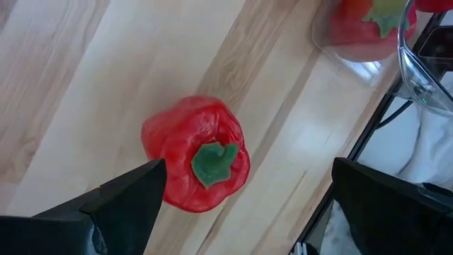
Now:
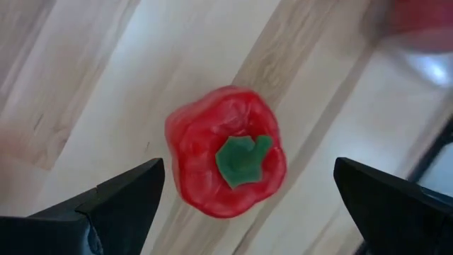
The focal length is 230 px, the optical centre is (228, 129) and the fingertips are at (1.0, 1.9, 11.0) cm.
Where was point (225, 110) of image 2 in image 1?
[197, 123]
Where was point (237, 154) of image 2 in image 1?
[210, 159]
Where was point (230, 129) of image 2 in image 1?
[202, 138]
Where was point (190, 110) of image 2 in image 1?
[166, 122]
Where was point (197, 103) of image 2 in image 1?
[171, 114]
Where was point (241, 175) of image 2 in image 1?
[213, 176]
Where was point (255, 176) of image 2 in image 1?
[225, 176]
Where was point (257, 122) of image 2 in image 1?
[224, 129]
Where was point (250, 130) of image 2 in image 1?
[219, 137]
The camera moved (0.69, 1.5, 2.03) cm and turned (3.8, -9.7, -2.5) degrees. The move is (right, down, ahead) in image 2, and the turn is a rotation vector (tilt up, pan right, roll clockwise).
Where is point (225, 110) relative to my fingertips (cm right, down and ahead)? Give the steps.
In image 1: (197, 123)
Lens distortion: small
With the camera's turn undone = (197, 123) rotated by (-3.8, 9.7, 2.5) degrees = (236, 138)
Shift in y = 138 - 110 = 28 px
Pixels from centre = 138 - 129 = 9 px
Depth = (focal length * move down - pixels from centre * move ahead) / shift = (230 * 1.5 - 9 * 2.03) / 28 = (345 - 18.27) / 28 = 326.73 / 28 = 11.7 cm
Right of the camera = (x - centre x) * depth / focal length = (225 - 228) * 11.7 / 230 = -0.2 cm
Down from the camera = (y - centre y) * depth / focal length = (110 - 129) * 11.7 / 230 = -1.0 cm
Offset = (right, down, depth) - fingertips = (-0.2, -1.0, 11.7) - (1.0, 1.9, 11.0) = (-1.2, -2.9, 0.7) cm
If I closed now, would that point be between the fingertips? no
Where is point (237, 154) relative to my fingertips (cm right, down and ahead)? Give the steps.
In image 1: (210, 159)
Lens distortion: small
With the camera's turn undone = (210, 159) rotated by (-3.8, 9.7, 2.5) degrees = (247, 175)
Shift in y = 175 - 154 = 21 px
Pixels from centre = 175 - 129 = 46 px
Depth = (focal length * move down - pixels from centre * move ahead) / shift = (230 * 1.5 - 46 * 2.03) / 21 = (345 - 93.38) / 21 = 251.62 / 21 = 12.0 cm
Right of the camera = (x - centre x) * depth / focal length = (237 - 228) * 12.0 / 230 = 0.5 cm
Down from the camera = (y - centre y) * depth / focal length = (154 - 129) * 12.0 / 230 = 1.3 cm
Offset = (right, down, depth) - fingertips = (0.5, 1.3, 12.0) - (1.0, 1.9, 11.0) = (-0.5, -0.6, 1.0) cm
If I closed now, would that point be between the fingertips? maybe
